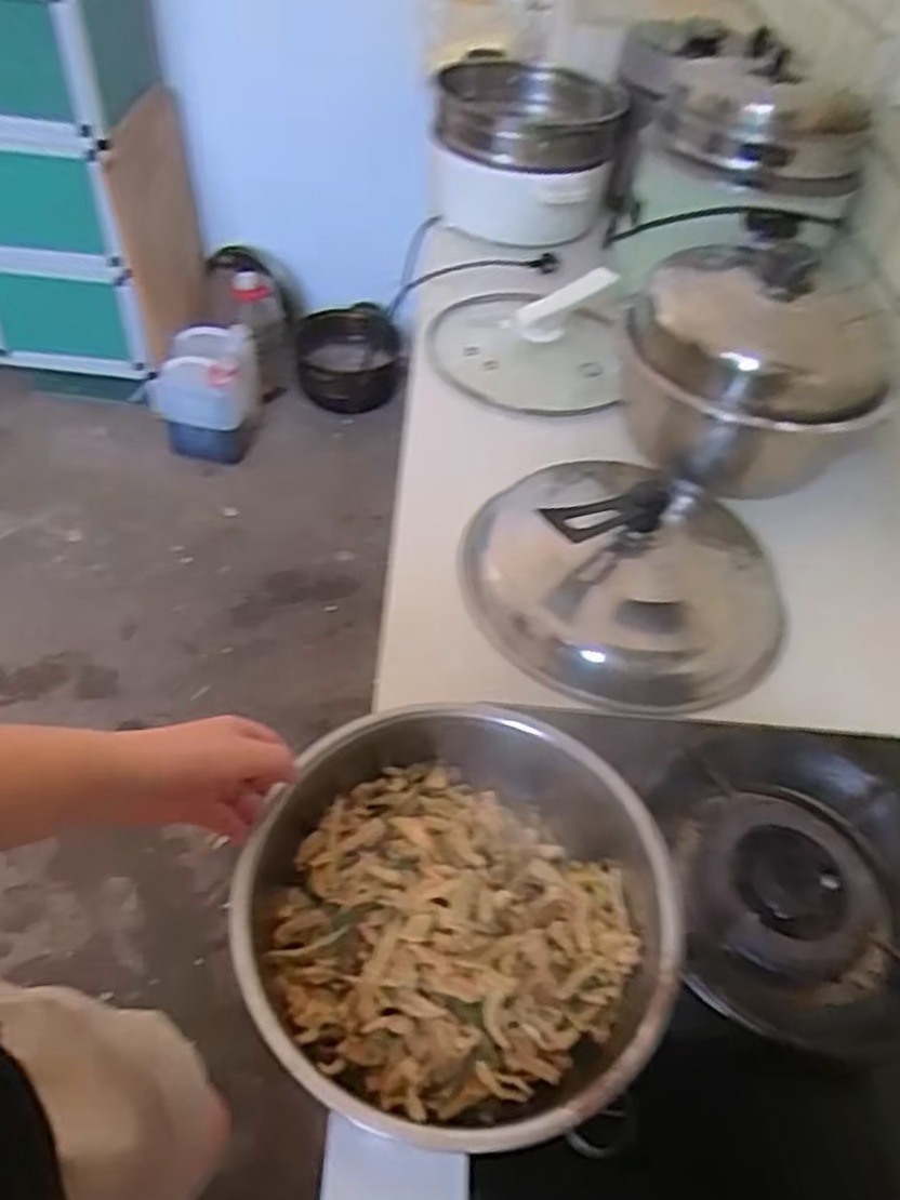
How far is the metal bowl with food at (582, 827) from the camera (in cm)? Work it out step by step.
Edge pixels: (228, 928), (684, 928)
Real size ≈ 31.6 cm
Size in pixels = 684 - 228 = 456 px
Focal length ≈ 810 px
Depth = focal length · real size / size in pixels = 810 · 31.6 / 456 = 56.1 cm
